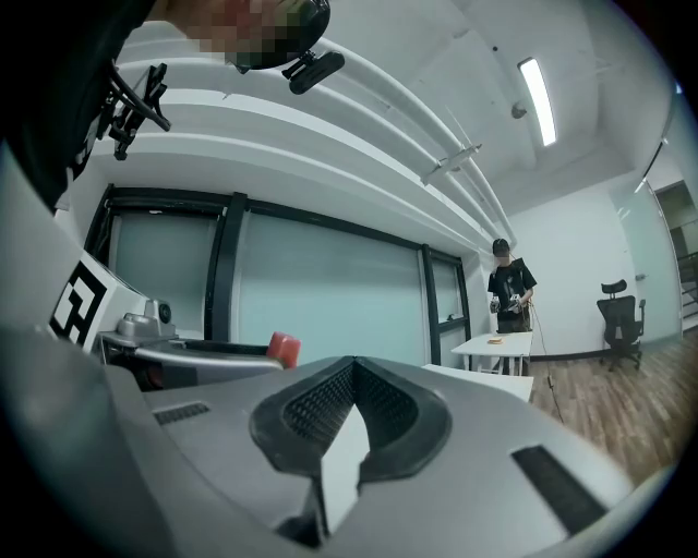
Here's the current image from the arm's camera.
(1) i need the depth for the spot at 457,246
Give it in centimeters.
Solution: 169 cm
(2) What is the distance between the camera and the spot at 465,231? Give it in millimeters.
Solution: 1754 mm
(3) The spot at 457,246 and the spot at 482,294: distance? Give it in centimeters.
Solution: 78 cm
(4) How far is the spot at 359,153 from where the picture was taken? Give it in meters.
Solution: 0.82 m
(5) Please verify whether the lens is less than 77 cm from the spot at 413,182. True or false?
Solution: false
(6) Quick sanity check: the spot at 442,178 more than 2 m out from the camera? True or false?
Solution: false
